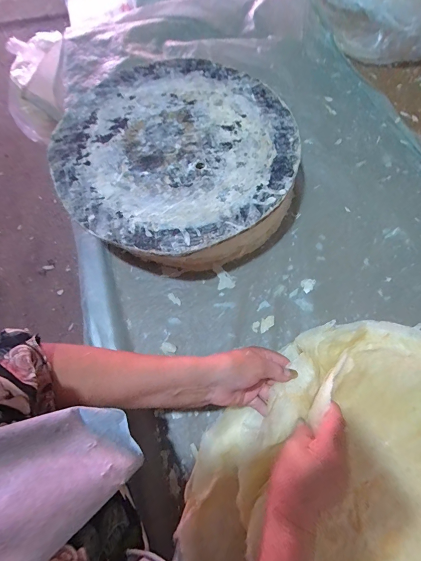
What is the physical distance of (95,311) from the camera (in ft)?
1.573

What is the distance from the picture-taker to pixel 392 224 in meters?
0.542

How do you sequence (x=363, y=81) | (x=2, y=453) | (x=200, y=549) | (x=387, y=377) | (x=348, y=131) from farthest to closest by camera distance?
(x=363, y=81) > (x=348, y=131) > (x=387, y=377) > (x=200, y=549) > (x=2, y=453)

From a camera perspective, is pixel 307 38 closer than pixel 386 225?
No

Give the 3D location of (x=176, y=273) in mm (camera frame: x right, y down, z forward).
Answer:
(-59, -12, 520)

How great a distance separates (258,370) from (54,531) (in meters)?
0.236

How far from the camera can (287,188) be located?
1.509ft

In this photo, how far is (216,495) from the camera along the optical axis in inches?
14.57

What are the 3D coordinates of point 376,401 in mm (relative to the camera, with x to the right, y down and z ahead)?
(222, 163, 400)

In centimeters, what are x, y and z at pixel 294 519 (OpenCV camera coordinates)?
(7.7, 22.0, 27.4)

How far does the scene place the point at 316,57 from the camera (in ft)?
2.389

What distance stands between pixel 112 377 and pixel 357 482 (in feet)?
1.070

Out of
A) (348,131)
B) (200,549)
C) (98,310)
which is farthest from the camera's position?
(348,131)

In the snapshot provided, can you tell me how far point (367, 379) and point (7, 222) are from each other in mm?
1703

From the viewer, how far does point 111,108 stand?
537mm

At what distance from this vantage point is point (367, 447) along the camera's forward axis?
38.3 cm

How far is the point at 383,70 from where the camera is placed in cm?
70.0

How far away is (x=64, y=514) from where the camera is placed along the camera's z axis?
190mm

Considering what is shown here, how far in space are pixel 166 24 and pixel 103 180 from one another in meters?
0.579

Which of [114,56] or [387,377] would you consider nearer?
[387,377]

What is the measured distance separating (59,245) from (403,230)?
1.435 meters

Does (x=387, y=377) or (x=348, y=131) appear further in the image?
(x=348, y=131)

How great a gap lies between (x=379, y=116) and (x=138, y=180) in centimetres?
53.3
